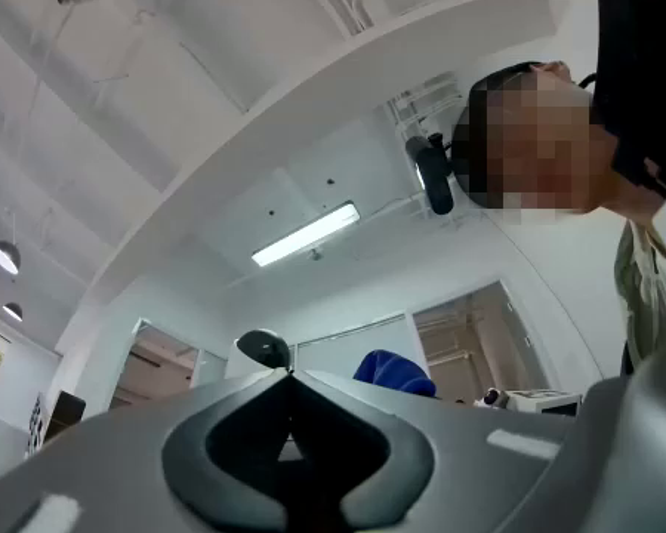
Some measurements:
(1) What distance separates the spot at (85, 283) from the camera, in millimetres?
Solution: 2474 millimetres.
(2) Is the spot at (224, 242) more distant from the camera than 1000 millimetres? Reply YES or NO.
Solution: YES.
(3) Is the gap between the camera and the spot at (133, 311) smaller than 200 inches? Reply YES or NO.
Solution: YES.
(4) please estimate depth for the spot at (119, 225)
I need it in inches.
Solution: 84.9 inches.
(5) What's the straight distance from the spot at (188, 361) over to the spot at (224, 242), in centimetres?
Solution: 339.5 centimetres.
